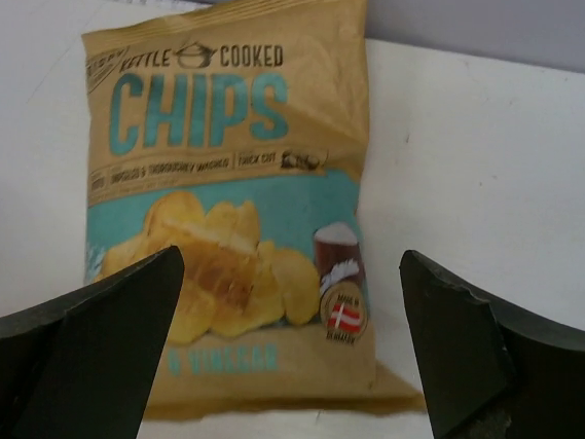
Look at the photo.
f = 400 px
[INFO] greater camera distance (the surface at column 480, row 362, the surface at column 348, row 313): The surface at column 348, row 313.
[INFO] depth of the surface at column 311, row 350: 19.9 cm.
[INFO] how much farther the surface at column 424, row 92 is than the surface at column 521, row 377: 21.1 cm.
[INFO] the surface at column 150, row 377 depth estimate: 12.3 cm.
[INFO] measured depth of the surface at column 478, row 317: 8.4 cm.
